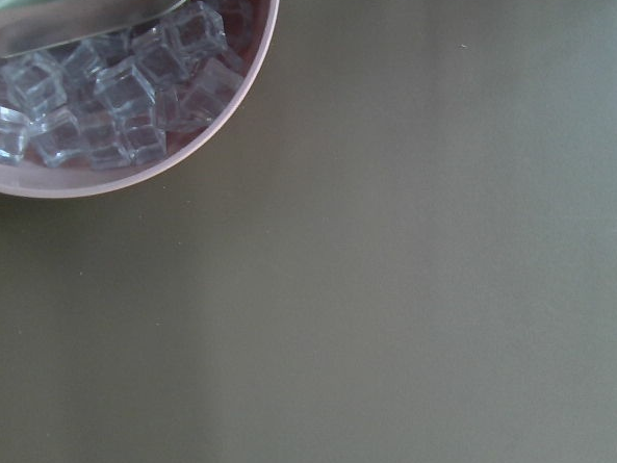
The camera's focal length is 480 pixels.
camera-to-spot at pixel column 319, row 15 distance: 0.31 m
Distance (the spot at pixel column 392, row 198, the spot at pixel column 319, row 15): 0.13 m
camera range to the spot at pixel column 247, row 137: 0.31 m
sensor-to-spot at pixel column 392, row 198 distance: 0.32 m
camera-to-spot at pixel column 98, row 406 distance: 0.32 m
